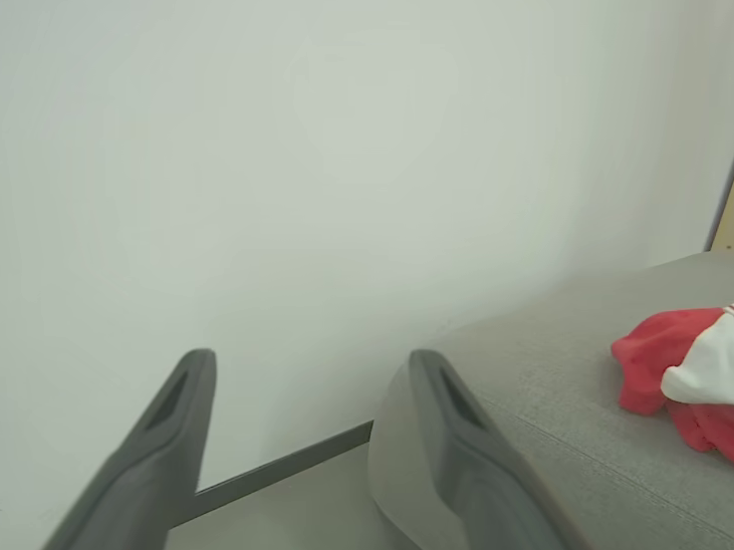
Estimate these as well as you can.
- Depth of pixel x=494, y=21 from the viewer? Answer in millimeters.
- It's about 827 millimeters away.
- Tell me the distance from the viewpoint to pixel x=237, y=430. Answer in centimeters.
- It's roughly 74.4 centimeters from the lens.
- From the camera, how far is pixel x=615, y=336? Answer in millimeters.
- It's 606 millimeters away.
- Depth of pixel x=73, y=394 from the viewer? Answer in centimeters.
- Roughly 56.2 centimeters.
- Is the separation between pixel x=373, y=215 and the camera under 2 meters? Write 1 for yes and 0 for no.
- 1
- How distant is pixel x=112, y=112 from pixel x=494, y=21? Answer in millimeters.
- Just about 623 millimeters.
